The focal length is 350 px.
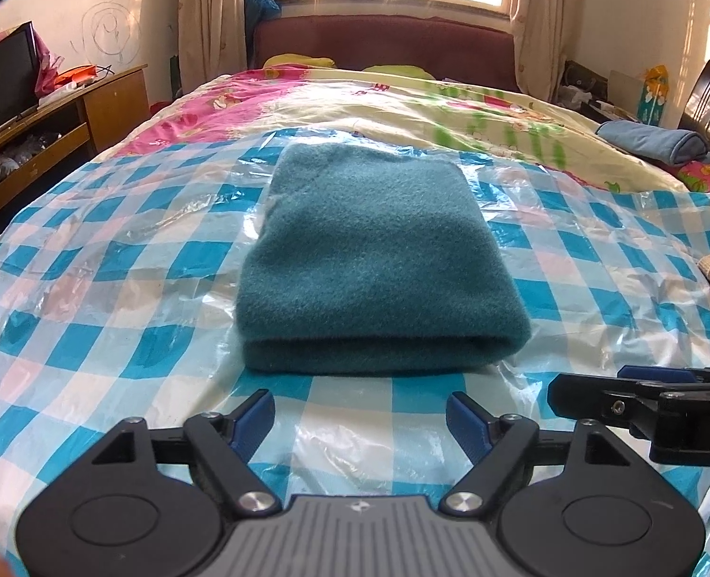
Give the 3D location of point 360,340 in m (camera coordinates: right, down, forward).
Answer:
(0.004, 0.035, 0.238)

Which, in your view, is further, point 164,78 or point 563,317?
point 164,78

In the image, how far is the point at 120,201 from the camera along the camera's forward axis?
0.411 meters

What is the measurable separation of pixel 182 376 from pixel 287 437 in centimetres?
9.2

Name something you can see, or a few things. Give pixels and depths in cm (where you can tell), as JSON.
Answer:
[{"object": "checked plastic sheet", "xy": [119, 280], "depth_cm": 30.4}, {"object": "floral quilt", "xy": [451, 104]}]

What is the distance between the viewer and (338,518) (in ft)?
0.176

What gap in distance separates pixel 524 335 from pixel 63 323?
1.376 ft

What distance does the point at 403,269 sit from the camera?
0.239 m

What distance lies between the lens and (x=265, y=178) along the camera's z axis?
429mm

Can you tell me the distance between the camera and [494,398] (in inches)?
8.96

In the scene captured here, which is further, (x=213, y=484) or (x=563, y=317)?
(x=563, y=317)

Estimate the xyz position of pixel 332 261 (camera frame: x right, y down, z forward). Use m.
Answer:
(-0.016, -0.019, 0.251)

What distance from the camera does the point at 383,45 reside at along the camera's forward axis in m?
1.688

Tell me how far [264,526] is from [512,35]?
228.9cm

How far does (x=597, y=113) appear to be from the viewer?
4.280 ft

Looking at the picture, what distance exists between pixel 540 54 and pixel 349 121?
168.0 cm

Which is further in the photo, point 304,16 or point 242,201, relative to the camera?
point 304,16

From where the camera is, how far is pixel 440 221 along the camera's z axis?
259 millimetres
